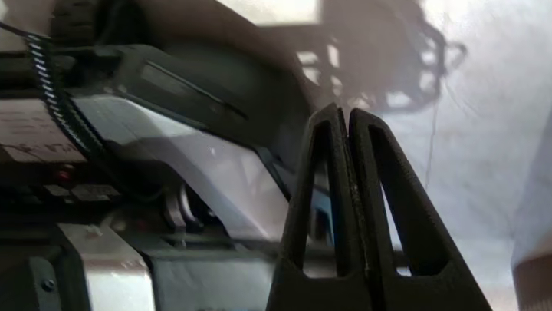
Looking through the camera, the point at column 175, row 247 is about 37.5 centimetres away.
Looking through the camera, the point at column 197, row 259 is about 36.5 centimetres away.
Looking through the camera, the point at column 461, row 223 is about 93.6 centimetres away.
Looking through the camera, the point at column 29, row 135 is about 51.4 centimetres away.
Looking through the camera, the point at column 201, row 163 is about 51.8 centimetres away.
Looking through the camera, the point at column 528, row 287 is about 97.6 centimetres away.
